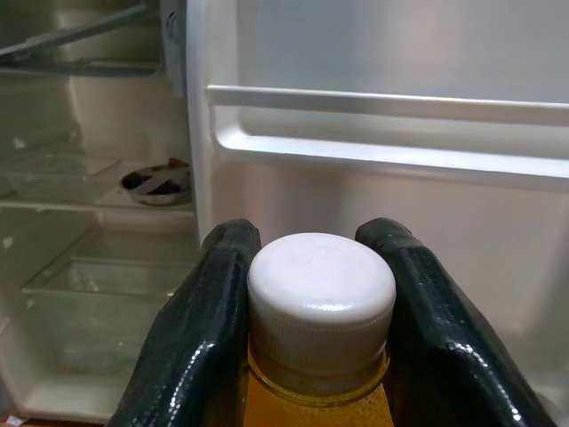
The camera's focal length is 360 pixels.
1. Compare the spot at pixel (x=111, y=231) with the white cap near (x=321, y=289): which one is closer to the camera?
The white cap near (x=321, y=289) is nearer the lens.
